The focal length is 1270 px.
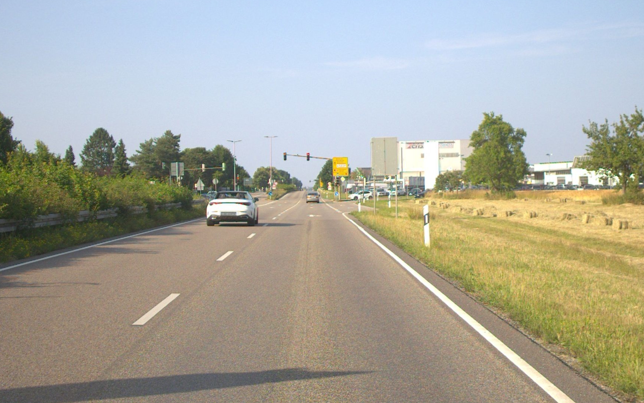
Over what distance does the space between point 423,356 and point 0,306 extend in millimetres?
6584

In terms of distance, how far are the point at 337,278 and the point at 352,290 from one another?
81.1 inches

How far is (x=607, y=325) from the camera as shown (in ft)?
44.5

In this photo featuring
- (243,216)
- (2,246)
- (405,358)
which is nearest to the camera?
(405,358)

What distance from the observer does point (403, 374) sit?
1026 cm

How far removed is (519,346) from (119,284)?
8.63 meters

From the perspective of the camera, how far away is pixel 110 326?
13514mm

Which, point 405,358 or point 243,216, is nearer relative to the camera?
point 405,358

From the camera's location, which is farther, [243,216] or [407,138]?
[407,138]

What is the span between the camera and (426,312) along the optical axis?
49.8 feet

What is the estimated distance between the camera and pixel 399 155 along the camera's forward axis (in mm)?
67985

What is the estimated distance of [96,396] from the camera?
30.0 feet

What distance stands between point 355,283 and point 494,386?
1009 centimetres

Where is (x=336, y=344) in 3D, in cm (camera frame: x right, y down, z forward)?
(14, 136, 1223)

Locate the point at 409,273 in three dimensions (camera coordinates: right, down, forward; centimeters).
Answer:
(150, 123, 2191)

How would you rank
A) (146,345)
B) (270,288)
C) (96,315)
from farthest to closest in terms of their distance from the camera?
(270,288)
(96,315)
(146,345)

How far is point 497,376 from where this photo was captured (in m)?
10.2

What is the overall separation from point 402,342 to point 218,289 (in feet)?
21.2

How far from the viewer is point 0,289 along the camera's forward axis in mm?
18149

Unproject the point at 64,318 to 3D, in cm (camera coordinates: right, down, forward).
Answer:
(-292, 131, 1444)

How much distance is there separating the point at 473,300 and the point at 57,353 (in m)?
6.99

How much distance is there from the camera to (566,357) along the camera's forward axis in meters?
11.6

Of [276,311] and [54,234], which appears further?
[54,234]
